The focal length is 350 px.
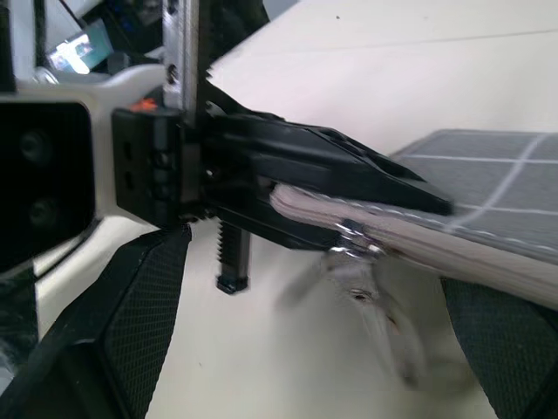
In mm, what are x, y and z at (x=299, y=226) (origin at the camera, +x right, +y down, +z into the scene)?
(6, 4, 84)

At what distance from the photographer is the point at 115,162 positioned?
104mm

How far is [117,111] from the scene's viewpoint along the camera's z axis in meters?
0.102

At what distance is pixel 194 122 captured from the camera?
101mm

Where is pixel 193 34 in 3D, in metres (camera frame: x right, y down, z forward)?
(-0.023, -0.049, 0.096)

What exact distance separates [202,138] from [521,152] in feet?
0.323

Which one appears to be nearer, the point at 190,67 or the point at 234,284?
the point at 190,67

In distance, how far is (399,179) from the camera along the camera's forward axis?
0.076 metres

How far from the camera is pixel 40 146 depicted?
8.3 cm

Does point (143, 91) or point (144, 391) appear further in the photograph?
point (143, 91)

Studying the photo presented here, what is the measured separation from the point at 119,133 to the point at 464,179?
99mm

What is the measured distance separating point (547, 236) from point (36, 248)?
114 millimetres

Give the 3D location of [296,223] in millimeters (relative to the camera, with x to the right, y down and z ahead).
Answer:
(5, 3, 84)

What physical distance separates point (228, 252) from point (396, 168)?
83mm

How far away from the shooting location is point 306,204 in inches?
3.14

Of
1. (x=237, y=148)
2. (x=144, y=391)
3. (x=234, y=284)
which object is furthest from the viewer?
(x=234, y=284)

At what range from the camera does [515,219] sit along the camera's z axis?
2.79 inches

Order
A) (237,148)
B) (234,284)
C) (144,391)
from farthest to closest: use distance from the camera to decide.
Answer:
(234,284) → (237,148) → (144,391)

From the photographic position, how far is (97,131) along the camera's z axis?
0.322ft

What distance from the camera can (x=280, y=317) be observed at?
15.6 cm

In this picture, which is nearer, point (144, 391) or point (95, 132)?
point (144, 391)

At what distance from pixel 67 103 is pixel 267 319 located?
0.116 m

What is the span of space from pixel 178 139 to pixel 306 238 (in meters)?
0.046
